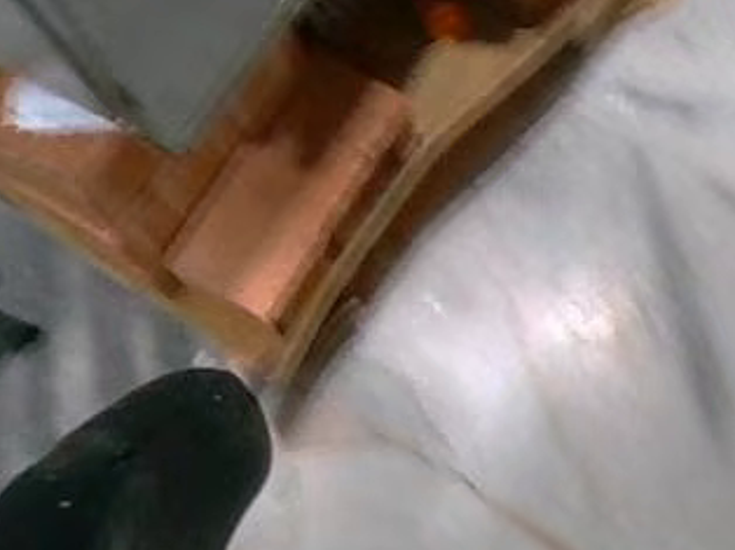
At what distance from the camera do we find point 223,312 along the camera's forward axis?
749mm

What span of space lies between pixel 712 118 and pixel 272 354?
0.406 metres

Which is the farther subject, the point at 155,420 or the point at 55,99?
the point at 55,99

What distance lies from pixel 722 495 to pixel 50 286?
570mm

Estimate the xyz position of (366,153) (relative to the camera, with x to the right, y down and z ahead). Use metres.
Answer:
(0.001, -0.089, 0.726)

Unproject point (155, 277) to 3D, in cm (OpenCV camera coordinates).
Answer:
(-15.8, 0.4, 75.0)

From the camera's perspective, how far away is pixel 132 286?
81.5 cm

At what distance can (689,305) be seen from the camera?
2.355ft

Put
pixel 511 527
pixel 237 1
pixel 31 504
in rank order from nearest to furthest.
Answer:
pixel 31 504
pixel 237 1
pixel 511 527

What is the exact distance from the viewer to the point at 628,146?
77.5 centimetres

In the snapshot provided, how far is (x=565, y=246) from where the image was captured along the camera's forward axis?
753 millimetres

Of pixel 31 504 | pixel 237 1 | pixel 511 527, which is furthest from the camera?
pixel 511 527

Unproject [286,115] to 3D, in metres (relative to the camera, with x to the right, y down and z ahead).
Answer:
(-0.059, -0.121, 0.760)

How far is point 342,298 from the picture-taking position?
2.479ft

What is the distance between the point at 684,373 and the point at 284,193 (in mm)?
333

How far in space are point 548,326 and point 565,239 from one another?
0.243 feet

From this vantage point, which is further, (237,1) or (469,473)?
(469,473)

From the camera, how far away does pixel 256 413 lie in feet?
0.343

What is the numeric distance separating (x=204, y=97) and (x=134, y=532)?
511 mm

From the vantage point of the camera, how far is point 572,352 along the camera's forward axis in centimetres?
72.1

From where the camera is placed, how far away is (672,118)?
30.63 inches

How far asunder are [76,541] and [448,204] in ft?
2.382

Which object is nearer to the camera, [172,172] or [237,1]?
[237,1]
